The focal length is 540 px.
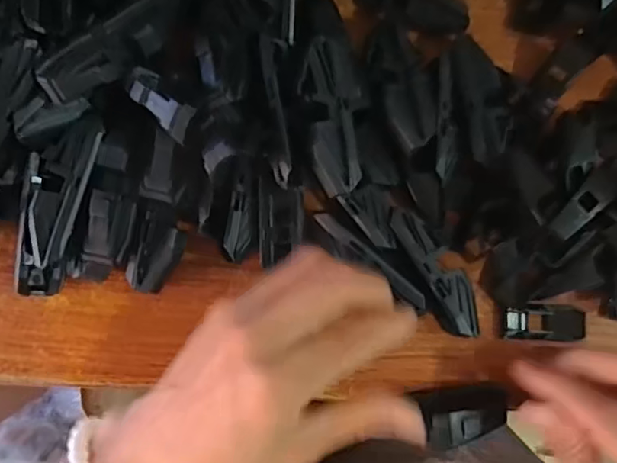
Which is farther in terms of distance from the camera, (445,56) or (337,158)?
(445,56)

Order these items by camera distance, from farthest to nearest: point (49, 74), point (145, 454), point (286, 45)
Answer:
point (286, 45)
point (49, 74)
point (145, 454)

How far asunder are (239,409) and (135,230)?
0.110 metres

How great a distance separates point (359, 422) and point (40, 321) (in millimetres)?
169

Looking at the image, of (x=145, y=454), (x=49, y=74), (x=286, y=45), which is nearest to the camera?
(x=145, y=454)

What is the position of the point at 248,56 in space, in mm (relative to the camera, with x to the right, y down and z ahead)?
(-28, -81, 255)

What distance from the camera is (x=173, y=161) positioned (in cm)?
24.4

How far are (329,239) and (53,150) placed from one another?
13.6cm

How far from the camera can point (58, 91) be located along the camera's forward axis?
0.237 m

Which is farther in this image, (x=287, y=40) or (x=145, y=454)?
(x=287, y=40)

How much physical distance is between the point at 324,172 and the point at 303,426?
0.111 m

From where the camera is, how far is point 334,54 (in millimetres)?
254

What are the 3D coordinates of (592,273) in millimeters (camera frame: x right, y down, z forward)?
(140, 21, 261)

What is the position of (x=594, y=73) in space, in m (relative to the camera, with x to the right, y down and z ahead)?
(0.159, -0.087, 0.297)

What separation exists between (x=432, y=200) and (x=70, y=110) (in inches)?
6.99

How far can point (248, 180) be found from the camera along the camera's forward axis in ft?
0.876

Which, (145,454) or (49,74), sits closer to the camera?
(145,454)

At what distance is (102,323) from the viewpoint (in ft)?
0.893

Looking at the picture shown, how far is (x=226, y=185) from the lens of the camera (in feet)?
0.870

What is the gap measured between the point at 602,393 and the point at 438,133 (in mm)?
141

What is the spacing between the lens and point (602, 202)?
26.6 cm

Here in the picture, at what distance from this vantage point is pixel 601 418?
0.715 feet

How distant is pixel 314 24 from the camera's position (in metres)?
0.265
